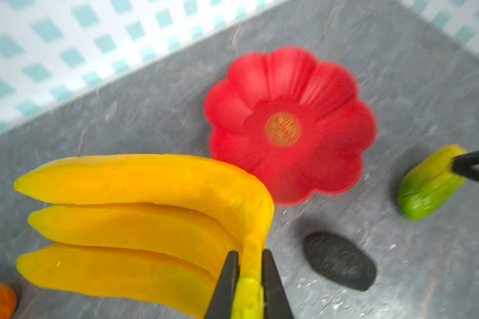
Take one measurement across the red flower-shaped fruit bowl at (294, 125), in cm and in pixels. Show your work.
Real size ≈ 24.6 cm
Edge pixels: (227, 75), (361, 173)
Size in pixels = √((361 - 227)² + (173 - 75)²) = 166 px
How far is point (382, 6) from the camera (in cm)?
48.7
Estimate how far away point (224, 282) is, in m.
0.072
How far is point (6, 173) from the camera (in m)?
0.323
